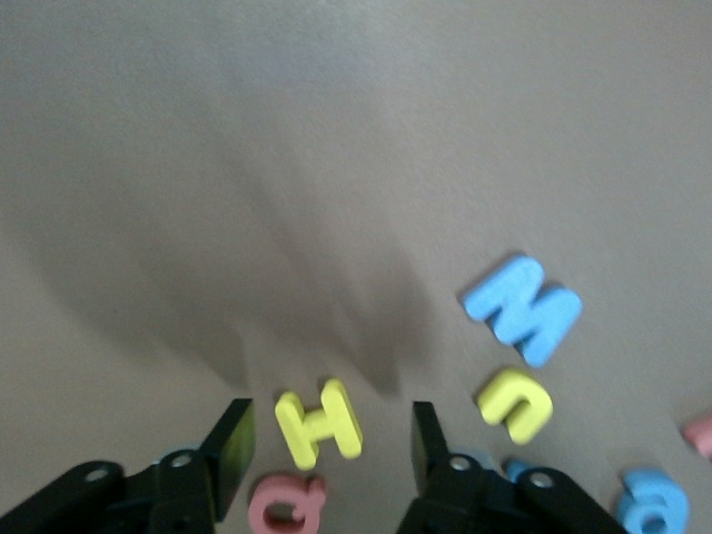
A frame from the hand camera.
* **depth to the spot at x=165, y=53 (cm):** 15.7
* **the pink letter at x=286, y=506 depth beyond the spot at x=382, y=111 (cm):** 3.6
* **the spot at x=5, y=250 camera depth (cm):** 17.6
